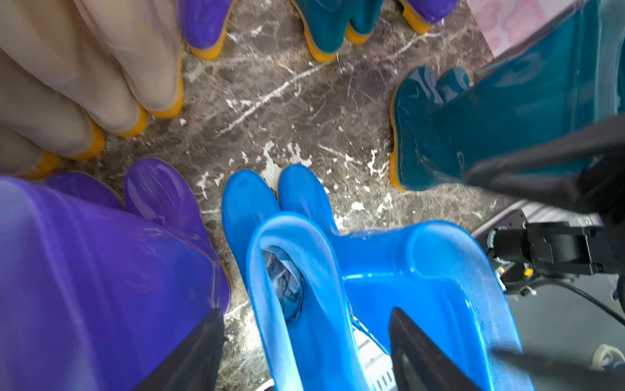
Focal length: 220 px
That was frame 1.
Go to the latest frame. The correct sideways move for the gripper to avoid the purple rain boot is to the right.
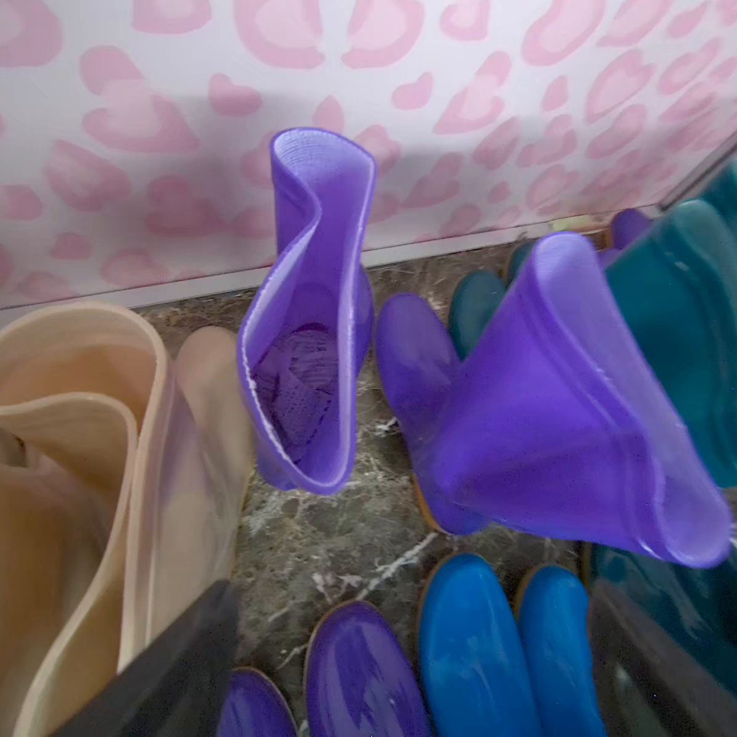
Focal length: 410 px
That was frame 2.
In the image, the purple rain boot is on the right.
